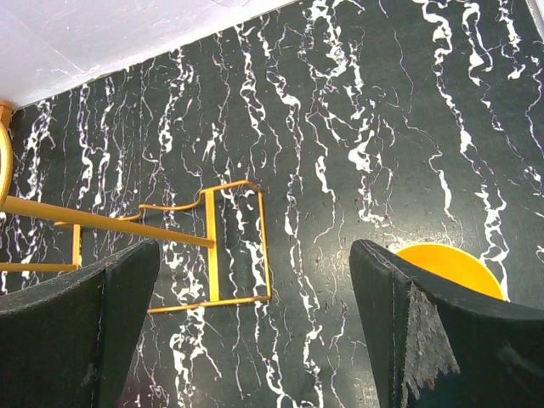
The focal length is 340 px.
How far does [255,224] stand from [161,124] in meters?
0.25

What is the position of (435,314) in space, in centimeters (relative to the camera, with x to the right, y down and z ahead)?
(3.8, 2.5, 7.8)

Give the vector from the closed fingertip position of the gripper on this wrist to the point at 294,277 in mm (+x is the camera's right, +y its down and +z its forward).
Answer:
(36, 74, 281)

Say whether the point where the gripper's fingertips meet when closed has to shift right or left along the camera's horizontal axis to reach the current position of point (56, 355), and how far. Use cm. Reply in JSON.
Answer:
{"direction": "left", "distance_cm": 4.1}

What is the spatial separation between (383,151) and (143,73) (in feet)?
1.50

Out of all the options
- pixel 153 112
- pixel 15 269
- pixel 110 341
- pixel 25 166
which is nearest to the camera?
pixel 110 341

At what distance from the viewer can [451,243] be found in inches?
14.96

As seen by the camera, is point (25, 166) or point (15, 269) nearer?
point (15, 269)

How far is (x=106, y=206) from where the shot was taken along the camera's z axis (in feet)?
1.85

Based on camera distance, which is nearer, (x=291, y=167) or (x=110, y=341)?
(x=110, y=341)

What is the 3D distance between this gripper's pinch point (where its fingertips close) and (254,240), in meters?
0.31

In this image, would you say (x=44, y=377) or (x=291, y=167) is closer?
(x=44, y=377)

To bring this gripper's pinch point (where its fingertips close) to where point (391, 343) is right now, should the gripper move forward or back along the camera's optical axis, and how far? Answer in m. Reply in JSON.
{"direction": "back", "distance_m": 0.046}

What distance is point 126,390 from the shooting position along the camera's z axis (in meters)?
0.47

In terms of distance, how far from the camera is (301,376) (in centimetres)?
40.0

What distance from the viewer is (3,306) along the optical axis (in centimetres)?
7.1

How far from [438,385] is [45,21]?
0.72m

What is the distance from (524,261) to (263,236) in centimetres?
30.1

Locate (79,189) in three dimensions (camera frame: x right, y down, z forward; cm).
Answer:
(-34.6, -3.1, 59.4)

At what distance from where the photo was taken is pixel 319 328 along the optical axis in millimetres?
406

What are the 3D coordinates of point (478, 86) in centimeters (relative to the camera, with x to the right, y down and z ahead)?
(25.5, -15.0, 40.9)

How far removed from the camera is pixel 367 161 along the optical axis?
1.425ft

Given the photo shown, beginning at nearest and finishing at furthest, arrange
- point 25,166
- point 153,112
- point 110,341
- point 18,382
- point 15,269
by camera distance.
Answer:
1. point 18,382
2. point 110,341
3. point 15,269
4. point 153,112
5. point 25,166

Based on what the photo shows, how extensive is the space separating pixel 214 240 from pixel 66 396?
0.35m

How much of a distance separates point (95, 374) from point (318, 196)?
37.5 centimetres

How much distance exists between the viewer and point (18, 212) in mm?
201

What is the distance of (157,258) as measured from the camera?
5.85 inches
